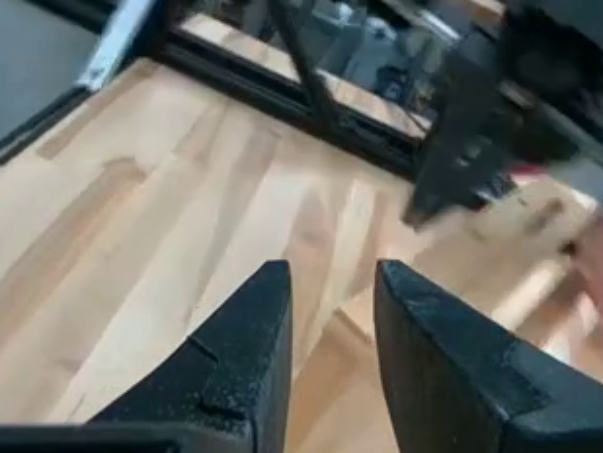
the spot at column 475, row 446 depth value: 0.07 m.
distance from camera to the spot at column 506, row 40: 0.27 m.
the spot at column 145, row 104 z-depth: 0.65 m.
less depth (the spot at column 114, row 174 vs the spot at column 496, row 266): The spot at column 496, row 266.
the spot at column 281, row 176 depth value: 0.64 m.
